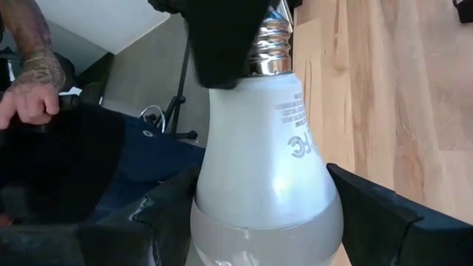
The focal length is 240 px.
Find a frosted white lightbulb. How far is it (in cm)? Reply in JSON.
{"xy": [267, 216], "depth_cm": 7.0}
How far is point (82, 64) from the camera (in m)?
3.105
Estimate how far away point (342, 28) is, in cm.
39.0
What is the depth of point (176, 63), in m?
2.256
